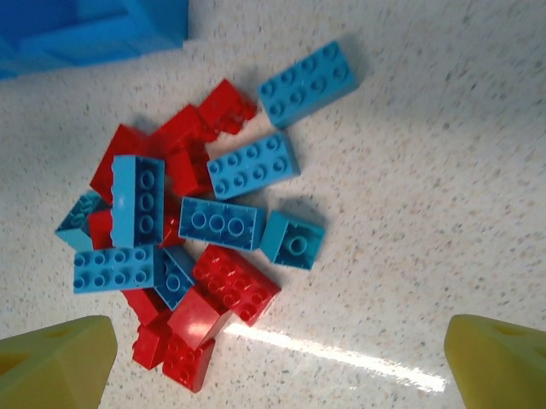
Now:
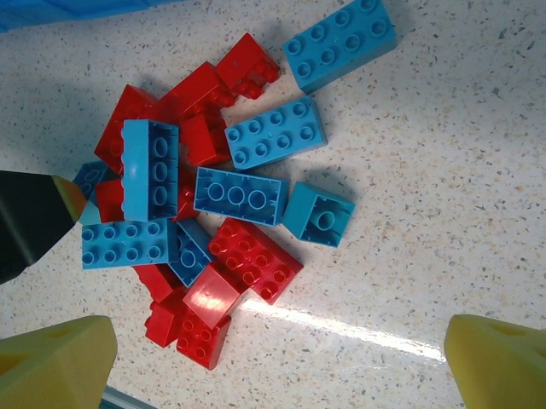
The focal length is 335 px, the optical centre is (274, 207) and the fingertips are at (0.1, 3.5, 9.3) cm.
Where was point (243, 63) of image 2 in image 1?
[221, 105]
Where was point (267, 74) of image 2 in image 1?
[244, 113]
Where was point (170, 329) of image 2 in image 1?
[155, 351]
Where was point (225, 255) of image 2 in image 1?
[207, 279]
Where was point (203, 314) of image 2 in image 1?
[186, 336]
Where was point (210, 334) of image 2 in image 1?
[193, 356]
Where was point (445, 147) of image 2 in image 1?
[405, 176]
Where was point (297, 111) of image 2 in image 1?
[270, 145]
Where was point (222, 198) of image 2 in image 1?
[204, 226]
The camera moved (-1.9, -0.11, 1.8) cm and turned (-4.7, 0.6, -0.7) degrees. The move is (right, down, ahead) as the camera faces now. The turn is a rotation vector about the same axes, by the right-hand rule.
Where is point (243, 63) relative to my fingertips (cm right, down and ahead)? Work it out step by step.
Same point in image 1: (221, 105)
Lens distortion: small
With the camera's turn undone = (221, 105) rotated by (4.7, -0.6, 0.7) degrees = (217, 73)
Shift in x = 217 - 243 = -26 px
Pixels from centre = 217 - 274 = -57 px
Depth = (focal length * move right - pixels from centre * move ahead) / shift = (335 * (-1.9) - (-57) * 1.8) / (-26) = (-636.5 - (-102.6)) / (-26) = -533.9 / (-26) = 20.5 cm
Right of the camera = (x - centre x) * depth / focal length = (243 - 274) * 20.5 / 335 = -1.9 cm
Down from the camera = (y - centre y) * depth / focal length = (63 - 207) * 20.5 / 335 = -8.8 cm
Offset = (right, down, depth) - fingertips = (-1.9, -8.8, 20.5) - (0.1, 3.5, 9.3) = (-2.0, -12.3, 11.2) cm
Would the fingertips close on that exact spot? no
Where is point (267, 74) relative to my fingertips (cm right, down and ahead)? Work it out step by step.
Same point in image 1: (244, 113)
Lens distortion: small
With the camera's turn undone = (244, 113) rotated by (4.7, -0.6, 0.7) degrees = (241, 82)
Shift in x = 241 - 267 = -26 px
Pixels from centre = 241 - 274 = -33 px
Depth = (focal length * move right - pixels from centre * move ahead) / shift = (335 * (-1.9) - (-33) * 1.8) / (-26) = (-636.5 - (-59.4)) / (-26) = -577.1 / (-26) = 22.2 cm
Right of the camera = (x - centre x) * depth / focal length = (267 - 274) * 22.2 / 335 = -0.5 cm
Down from the camera = (y - centre y) * depth / focal length = (74 - 207) * 22.2 / 335 = -8.8 cm
Offset = (right, down, depth) - fingertips = (-0.5, -8.8, 22.2) - (0.1, 3.5, 9.3) = (-0.6, -12.3, 12.9) cm
Would the fingertips close on that exact spot? no
